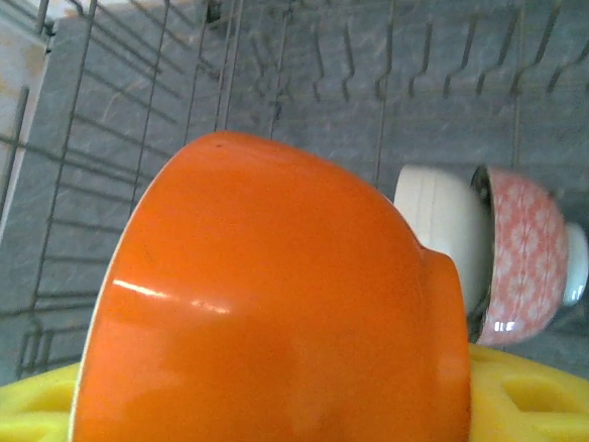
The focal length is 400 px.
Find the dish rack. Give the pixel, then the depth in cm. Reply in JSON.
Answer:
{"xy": [373, 62], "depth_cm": 39.8}

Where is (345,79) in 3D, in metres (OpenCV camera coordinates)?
(0.053, -0.147, 0.403)

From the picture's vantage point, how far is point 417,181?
0.245 meters

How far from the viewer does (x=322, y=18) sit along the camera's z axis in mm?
427

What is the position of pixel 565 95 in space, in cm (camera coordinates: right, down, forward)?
(23.2, -10.8, 33.0)

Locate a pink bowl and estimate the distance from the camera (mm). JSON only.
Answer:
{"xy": [521, 248], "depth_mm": 200}

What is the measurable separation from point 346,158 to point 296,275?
1.103ft

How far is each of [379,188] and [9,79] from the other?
2.032 feet

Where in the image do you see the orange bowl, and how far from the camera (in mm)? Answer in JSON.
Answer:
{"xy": [273, 314], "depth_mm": 64}

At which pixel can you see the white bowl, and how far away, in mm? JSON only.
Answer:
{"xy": [439, 223], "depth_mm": 226}

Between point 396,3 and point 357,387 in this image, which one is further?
point 396,3

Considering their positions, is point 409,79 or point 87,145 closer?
point 409,79

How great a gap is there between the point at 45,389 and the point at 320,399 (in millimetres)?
47

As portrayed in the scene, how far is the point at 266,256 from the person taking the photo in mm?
69

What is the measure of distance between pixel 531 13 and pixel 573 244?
0.252 meters

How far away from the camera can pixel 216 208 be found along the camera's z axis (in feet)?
0.234

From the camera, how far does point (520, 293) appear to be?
20.0 cm

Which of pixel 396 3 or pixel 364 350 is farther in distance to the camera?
pixel 396 3

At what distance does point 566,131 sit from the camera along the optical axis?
1.067 feet

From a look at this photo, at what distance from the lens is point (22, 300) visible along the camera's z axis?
52.6cm

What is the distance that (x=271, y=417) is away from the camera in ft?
0.203
